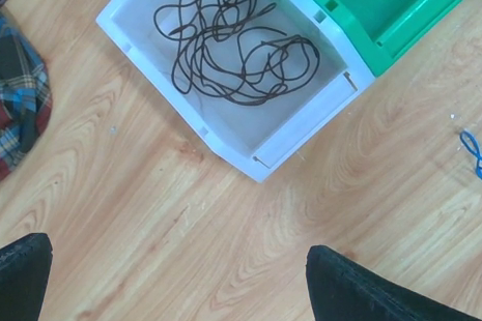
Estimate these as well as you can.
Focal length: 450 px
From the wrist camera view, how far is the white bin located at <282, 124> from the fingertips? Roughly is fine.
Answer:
About 233mm
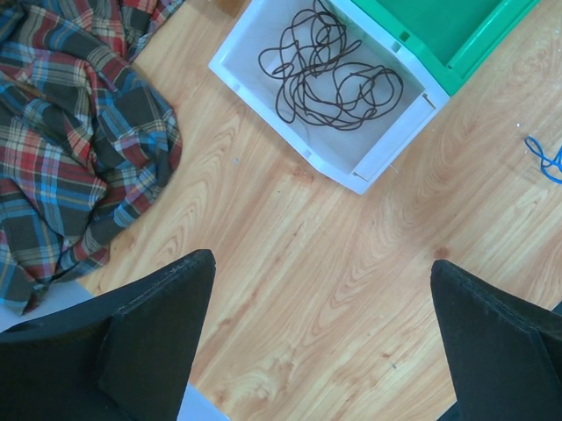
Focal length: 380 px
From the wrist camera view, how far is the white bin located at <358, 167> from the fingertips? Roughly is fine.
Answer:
About 216mm
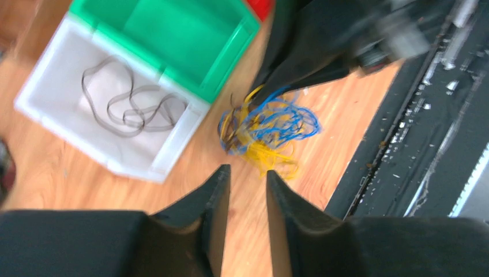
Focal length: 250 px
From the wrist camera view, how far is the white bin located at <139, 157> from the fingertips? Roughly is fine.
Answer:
About 240mm
